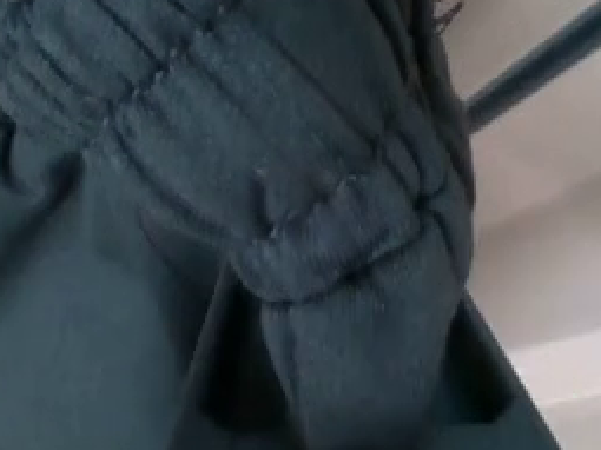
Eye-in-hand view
Can you estimate how far point (573, 429) is from point (564, 293), in centimeters?
Answer:
15.8
Need depth of point (514, 217) from the camera. [centimeters]
Answer:
78.6
Checking: how far is point (573, 281) from point (552, 359), in centimeters?
Answer:
10.4
what's the real distance point (514, 217) to point (592, 22)
[centimeters]
Answer:
42.4
Which one is closer to the lens, point (592, 22) or point (573, 429), in this image?
Answer:
point (592, 22)
distance camera point (526, 276)
[centimeters]
Answer:
79.3
